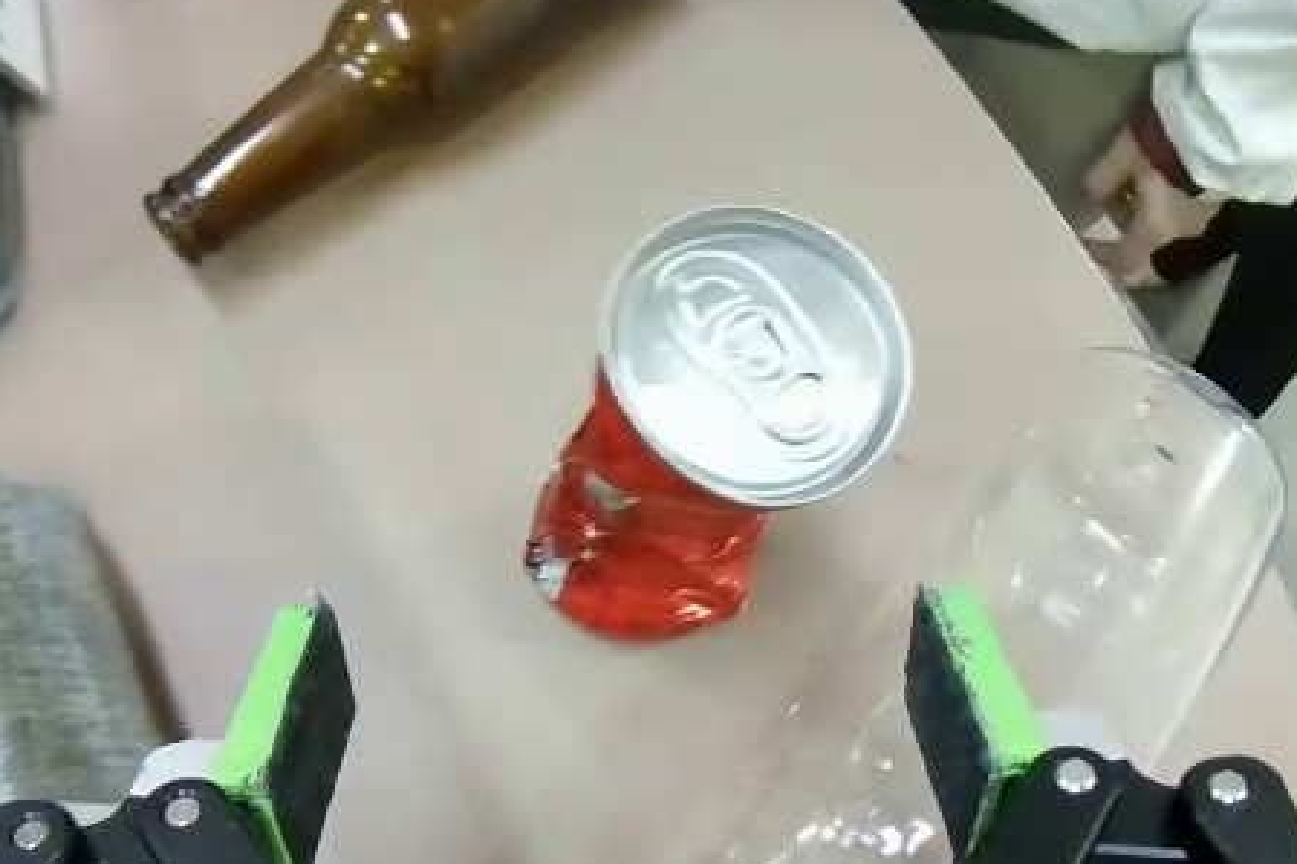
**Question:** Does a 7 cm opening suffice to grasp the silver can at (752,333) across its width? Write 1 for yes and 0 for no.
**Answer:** 1

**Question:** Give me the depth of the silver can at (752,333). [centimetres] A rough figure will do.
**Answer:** 17 cm

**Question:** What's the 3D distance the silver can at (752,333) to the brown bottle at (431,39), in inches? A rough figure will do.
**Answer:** 7 in

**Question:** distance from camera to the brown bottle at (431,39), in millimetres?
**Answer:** 299 mm

